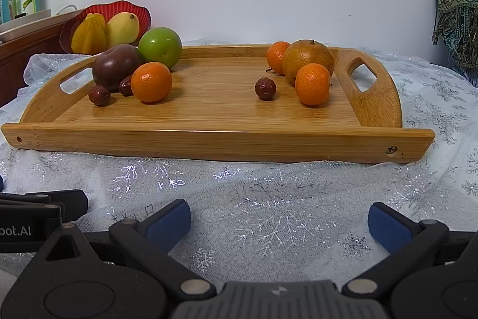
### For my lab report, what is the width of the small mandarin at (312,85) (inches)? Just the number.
1.2

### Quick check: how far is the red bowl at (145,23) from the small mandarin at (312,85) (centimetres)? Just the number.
48.3

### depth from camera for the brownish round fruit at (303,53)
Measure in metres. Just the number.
0.266

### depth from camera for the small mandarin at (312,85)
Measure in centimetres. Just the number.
23.6

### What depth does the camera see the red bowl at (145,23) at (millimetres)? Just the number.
537

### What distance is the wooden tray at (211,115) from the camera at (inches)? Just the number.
9.3

